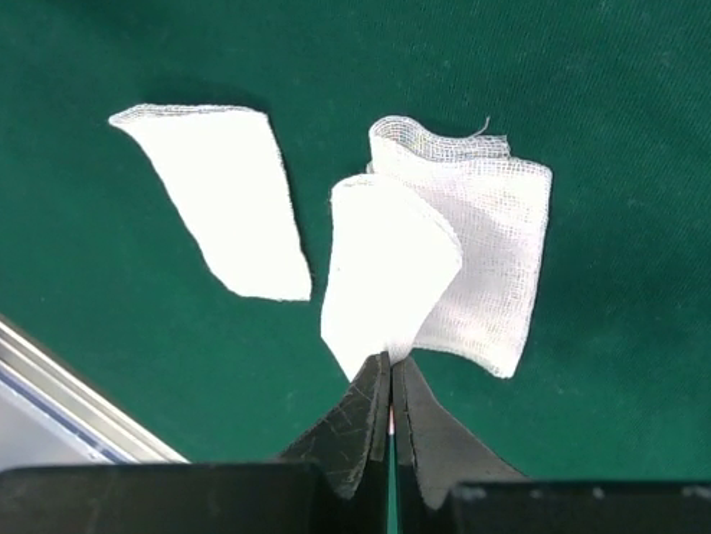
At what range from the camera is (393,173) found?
14.9cm

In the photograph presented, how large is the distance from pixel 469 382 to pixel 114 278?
0.505ft

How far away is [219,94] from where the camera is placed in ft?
0.532

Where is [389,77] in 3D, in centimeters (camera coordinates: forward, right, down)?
(13.6, 0.8, -4.5)

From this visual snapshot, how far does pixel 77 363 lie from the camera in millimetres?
310

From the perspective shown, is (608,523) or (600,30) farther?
(600,30)

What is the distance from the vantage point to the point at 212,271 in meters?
0.208

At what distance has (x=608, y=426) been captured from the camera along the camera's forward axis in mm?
165

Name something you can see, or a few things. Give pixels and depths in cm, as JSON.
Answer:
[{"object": "surgical pack", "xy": [495, 248], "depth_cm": 14.7}]

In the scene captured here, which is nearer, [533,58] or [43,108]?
[533,58]

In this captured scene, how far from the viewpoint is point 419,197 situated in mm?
149

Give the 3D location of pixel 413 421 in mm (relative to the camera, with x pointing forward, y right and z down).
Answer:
(96, 10, 26)

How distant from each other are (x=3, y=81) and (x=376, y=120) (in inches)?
5.49

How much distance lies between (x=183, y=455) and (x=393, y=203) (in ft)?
0.789

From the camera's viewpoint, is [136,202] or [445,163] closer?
[445,163]

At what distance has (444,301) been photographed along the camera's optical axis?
16.5 cm

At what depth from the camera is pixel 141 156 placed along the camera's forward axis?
192 millimetres

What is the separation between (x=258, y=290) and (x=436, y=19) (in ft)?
0.354
